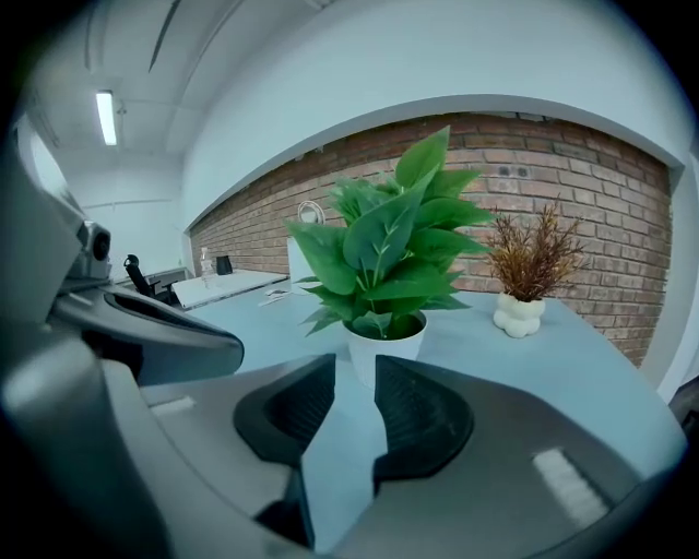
Query: What is the distance between the camera and the spot at pixel (323, 254) (millimetres)?
Result: 124mm.
Query: Is the spot at pixel (341, 346) less than 140mm from the camera? True or false?
Result: False.
Query: please estimate depth for the white pot @ (384, 346)
Use millimetres. (Use "can't see it" if it's out of view.)
Result: 158mm.
